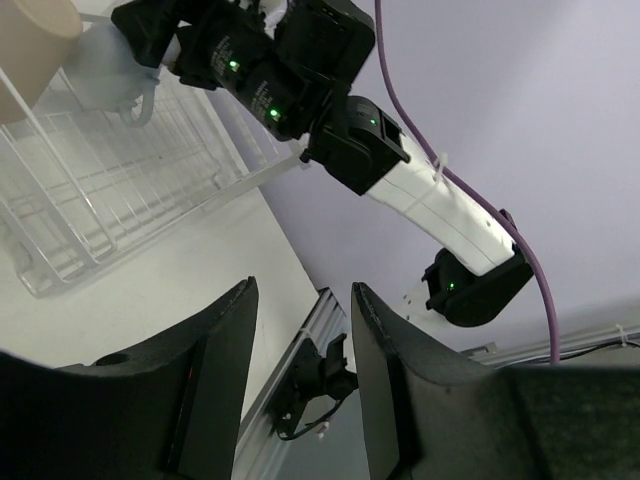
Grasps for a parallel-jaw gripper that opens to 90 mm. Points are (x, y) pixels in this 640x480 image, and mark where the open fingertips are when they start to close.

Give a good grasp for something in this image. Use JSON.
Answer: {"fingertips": [[60, 209], [96, 188]]}

